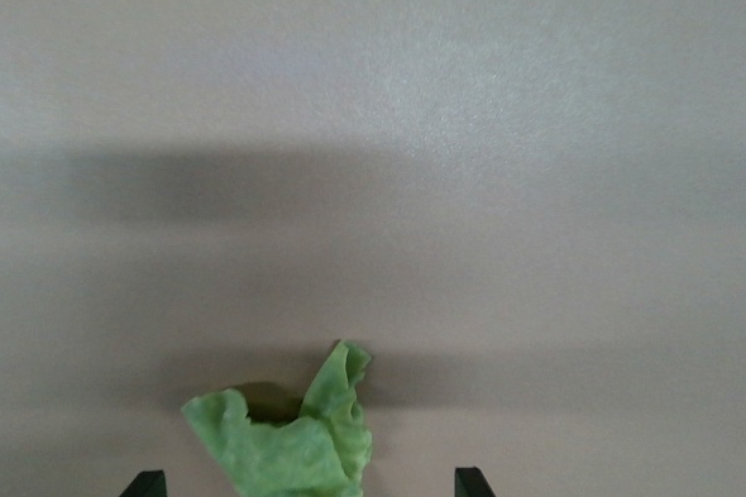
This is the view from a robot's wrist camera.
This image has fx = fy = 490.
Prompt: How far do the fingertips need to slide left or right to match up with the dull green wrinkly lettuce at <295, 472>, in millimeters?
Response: For the dull green wrinkly lettuce at <295, 472>: 11 millimeters to the left.

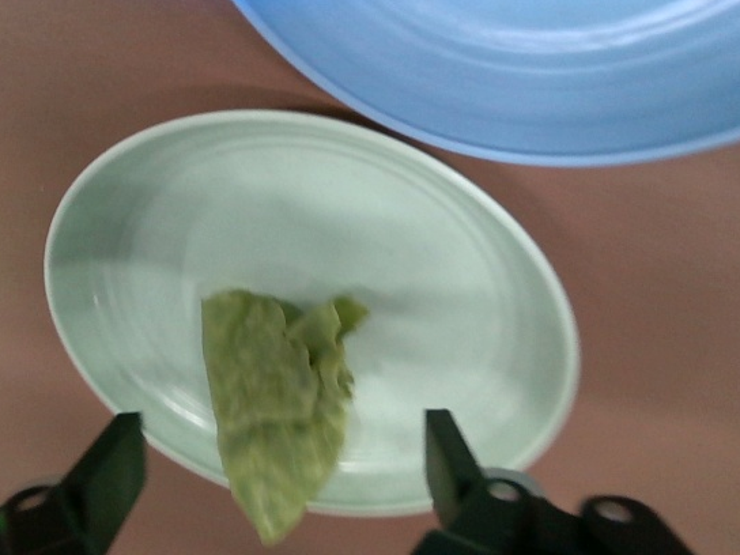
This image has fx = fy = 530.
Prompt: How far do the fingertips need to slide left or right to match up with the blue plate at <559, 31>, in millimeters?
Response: For the blue plate at <559, 31>: 72 millimeters to the right.

